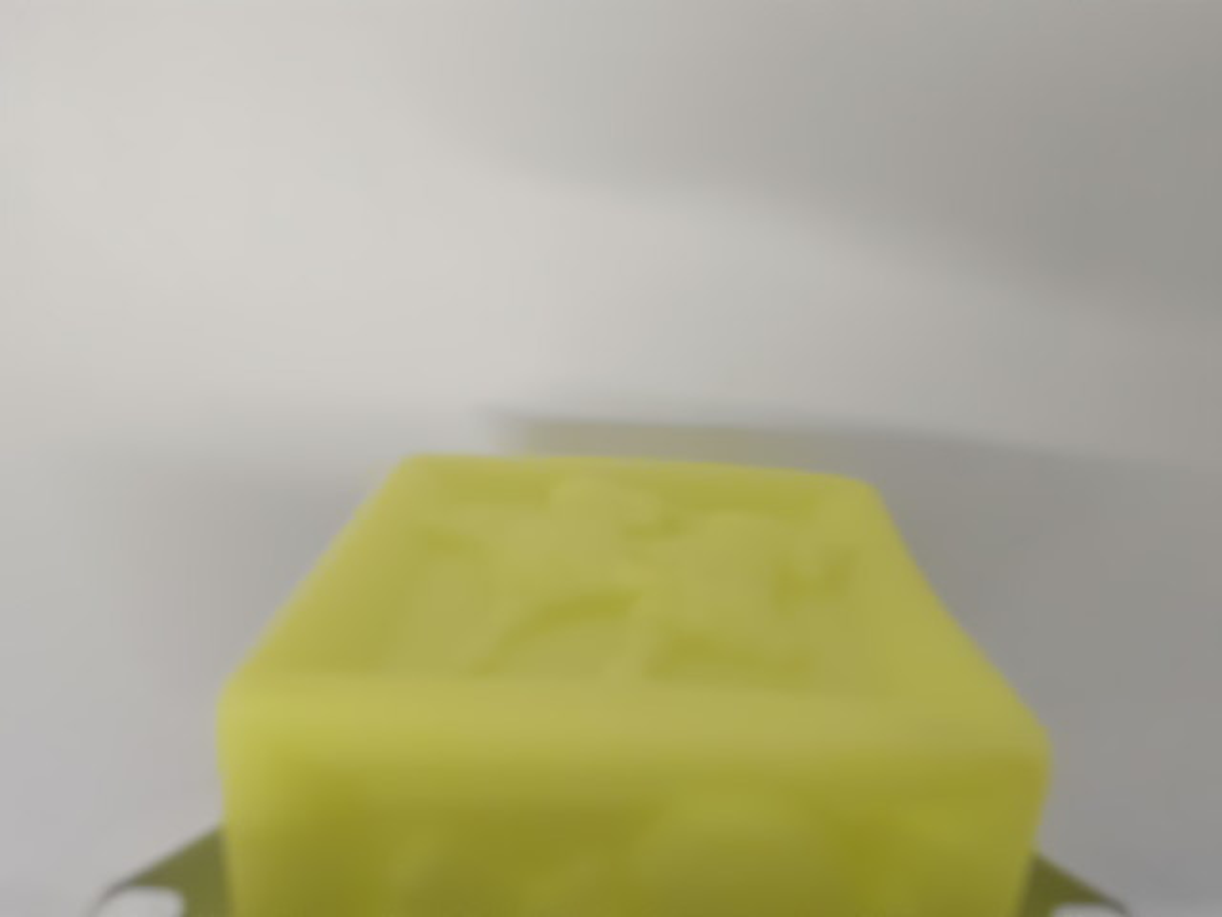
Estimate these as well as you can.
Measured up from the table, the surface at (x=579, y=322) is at 0.0 centimetres.
